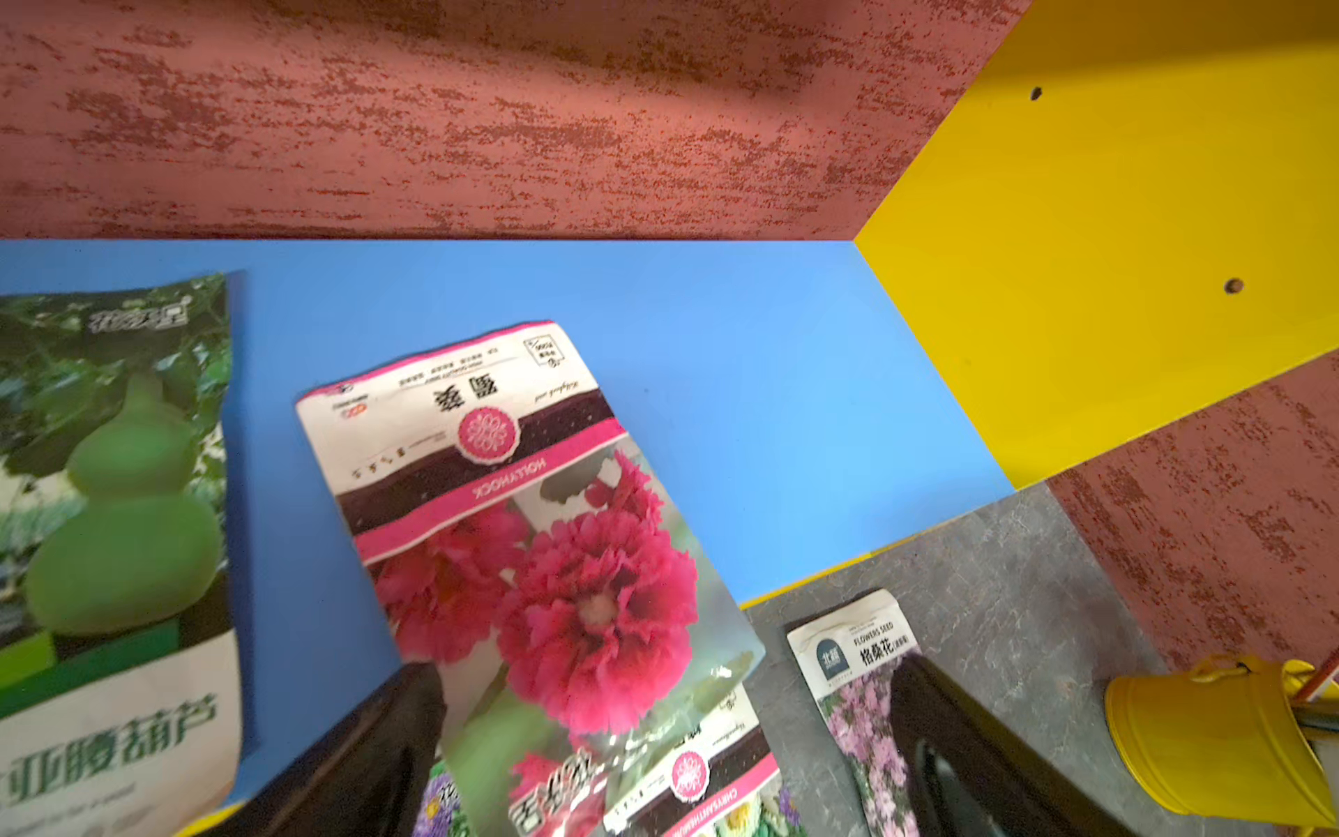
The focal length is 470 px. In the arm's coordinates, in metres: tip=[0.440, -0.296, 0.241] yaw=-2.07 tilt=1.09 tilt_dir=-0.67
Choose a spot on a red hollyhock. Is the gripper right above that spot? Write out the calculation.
Red hollyhock: at (579, 580)
Going straight down, the gripper lands at: (591, 710)
Error right in the picture ~ -0.008 m
Error up in the picture ~ 0.039 m
Picture right, in the arm's axes = (cos(yaw), sin(yaw)) = (cos(-2.07), sin(-2.07)) = (-0.479, -0.878)
Picture up, in the arm's axes = (-sin(yaw), cos(yaw)) = (0.878, -0.479)
Move = error right * picture right + error up * picture up = -0.008 * (-0.479, -0.878) + 0.039 * (0.878, -0.479) = (0.038, -0.012) m
Target = tip + move = (0.440, -0.296) + (0.038, -0.012) = (0.478, -0.308) m
Length of the move = sqrt(0.038**2 + (-0.012)**2) = 0.040 m
Lined up (within 0.02 m)? 0.040 >= 0.02, so no
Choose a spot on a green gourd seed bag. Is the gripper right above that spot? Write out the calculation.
Green gourd seed bag: at (122, 508)
Going straight down, the gripper lands at: (591, 710)
Error right in the picture ~ -0.149 m
Error up in the picture ~ 0.048 m
Picture right, in the arm's axes = (cos(yaw), sin(yaw)) = (cos(-2.07), sin(-2.07)) = (-0.479, -0.878)
Picture up, in the arm's axes = (-sin(yaw), cos(yaw)) = (0.878, -0.479)
Move = error right * picture right + error up * picture up = -0.149 * (-0.479, -0.878) + 0.048 * (0.878, -0.479) = (0.114, 0.108) m
Target = tip + move = (0.440, -0.296) + (0.114, 0.108) = (0.554, -0.188) m
Length of the move = sqrt(0.114**2 + 0.108**2) = 0.157 m
Lined up (within 0.02 m)? 0.157 >= 0.02, so no
